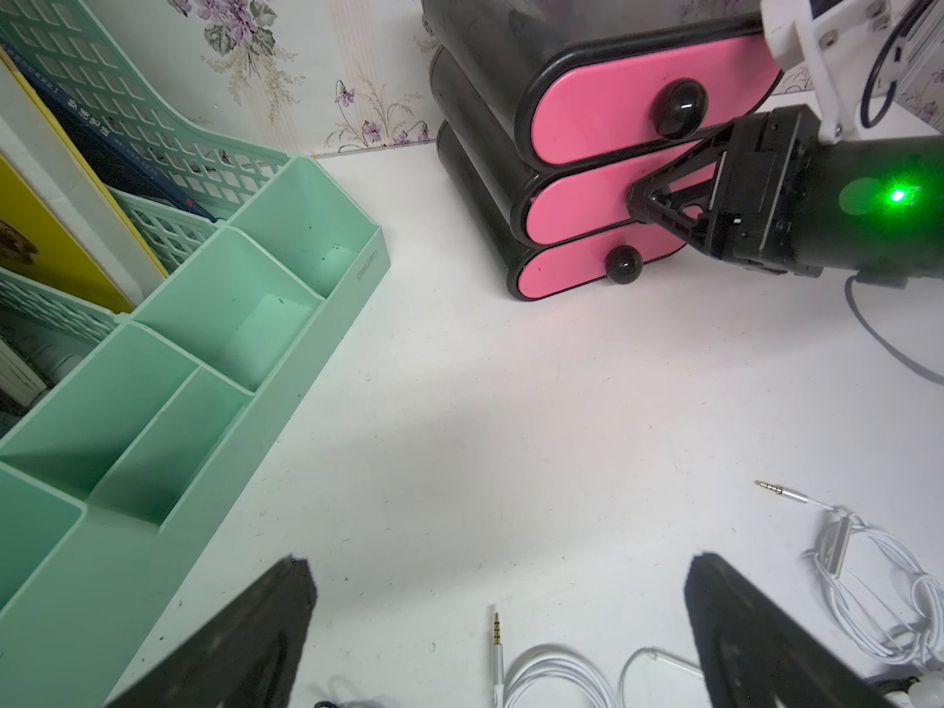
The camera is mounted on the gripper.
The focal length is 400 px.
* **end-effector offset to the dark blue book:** 29 centimetres left, 7 centimetres up, 26 centimetres forward.
